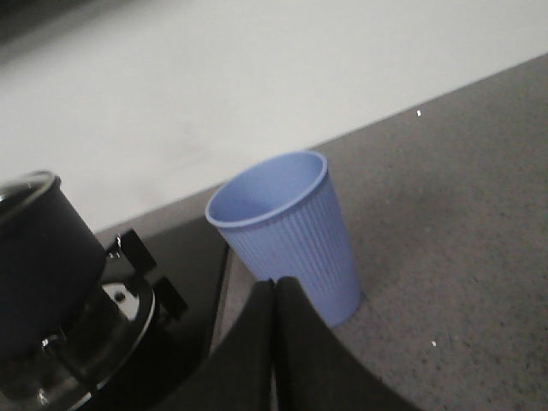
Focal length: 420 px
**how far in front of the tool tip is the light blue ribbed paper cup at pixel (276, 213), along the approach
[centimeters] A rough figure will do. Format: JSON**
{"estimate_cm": 11}

